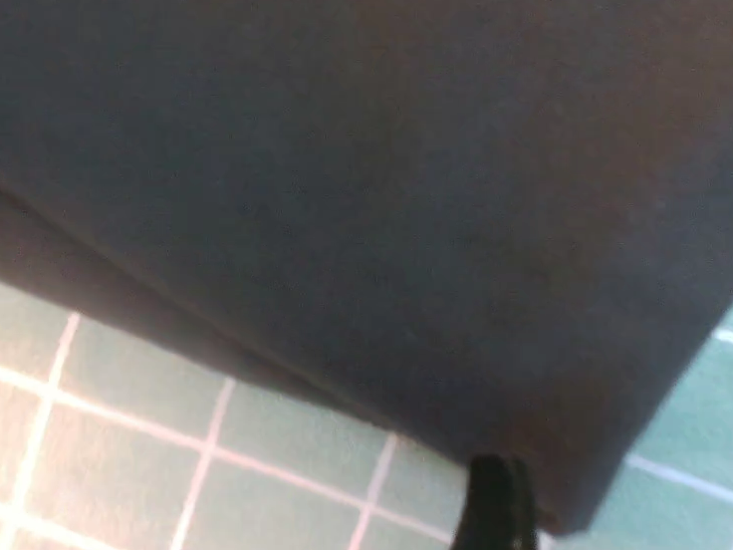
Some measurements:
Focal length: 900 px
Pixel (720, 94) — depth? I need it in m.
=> 0.226 m
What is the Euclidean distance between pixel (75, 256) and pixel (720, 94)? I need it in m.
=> 0.179 m
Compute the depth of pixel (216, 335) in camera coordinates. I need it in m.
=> 0.256 m
